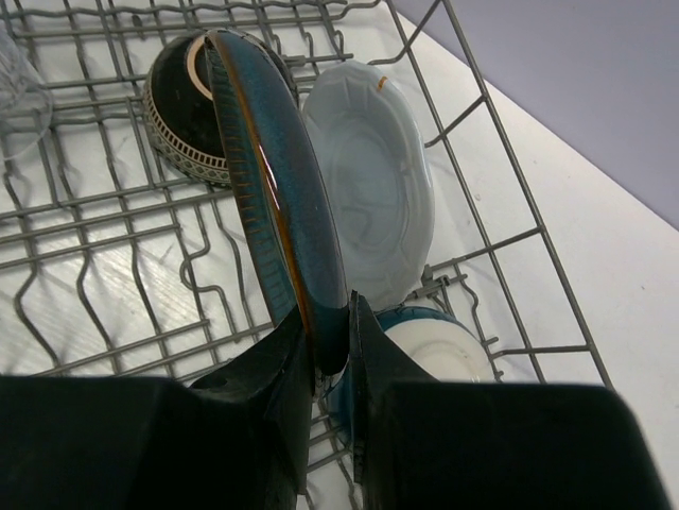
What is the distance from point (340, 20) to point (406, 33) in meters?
0.07

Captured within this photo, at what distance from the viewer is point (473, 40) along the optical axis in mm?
394

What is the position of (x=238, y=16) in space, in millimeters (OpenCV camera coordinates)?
(-92, -197, 344)

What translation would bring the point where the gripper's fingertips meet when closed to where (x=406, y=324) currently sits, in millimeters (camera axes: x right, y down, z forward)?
(42, 27, 113)

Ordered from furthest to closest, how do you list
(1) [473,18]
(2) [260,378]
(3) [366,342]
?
(1) [473,18] > (3) [366,342] > (2) [260,378]

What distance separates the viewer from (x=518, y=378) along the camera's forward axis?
1.138 ft

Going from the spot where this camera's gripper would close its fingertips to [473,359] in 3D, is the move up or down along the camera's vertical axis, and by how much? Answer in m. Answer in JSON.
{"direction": "down", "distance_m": 0.048}

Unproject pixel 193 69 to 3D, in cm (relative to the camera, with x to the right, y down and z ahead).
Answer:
(-9.2, -11.0, 24.8)

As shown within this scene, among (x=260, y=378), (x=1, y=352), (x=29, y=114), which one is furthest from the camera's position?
(x=29, y=114)

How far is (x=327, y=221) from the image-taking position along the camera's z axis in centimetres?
11.5

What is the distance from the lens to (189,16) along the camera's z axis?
33.0 centimetres

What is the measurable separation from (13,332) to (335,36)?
33.1 cm

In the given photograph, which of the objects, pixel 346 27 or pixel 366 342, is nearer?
pixel 366 342

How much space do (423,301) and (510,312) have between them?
0.08 m

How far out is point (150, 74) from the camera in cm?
26.8

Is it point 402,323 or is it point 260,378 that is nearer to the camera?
point 260,378

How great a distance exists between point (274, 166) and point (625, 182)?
1.526 feet

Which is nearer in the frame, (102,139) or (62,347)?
(62,347)

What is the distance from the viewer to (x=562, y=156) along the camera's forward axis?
429 millimetres

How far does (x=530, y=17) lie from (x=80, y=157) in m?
0.37

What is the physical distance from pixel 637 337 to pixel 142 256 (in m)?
0.45

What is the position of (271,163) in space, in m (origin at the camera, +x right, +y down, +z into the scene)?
(-0.020, -0.023, 0.107)

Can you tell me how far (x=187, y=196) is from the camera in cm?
29.8

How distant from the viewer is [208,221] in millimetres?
299

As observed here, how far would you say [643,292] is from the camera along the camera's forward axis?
16.55 inches

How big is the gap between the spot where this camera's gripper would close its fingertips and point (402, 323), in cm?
12.3

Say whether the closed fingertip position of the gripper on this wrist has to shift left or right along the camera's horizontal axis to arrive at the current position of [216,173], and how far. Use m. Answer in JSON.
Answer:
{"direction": "left", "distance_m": 0.083}
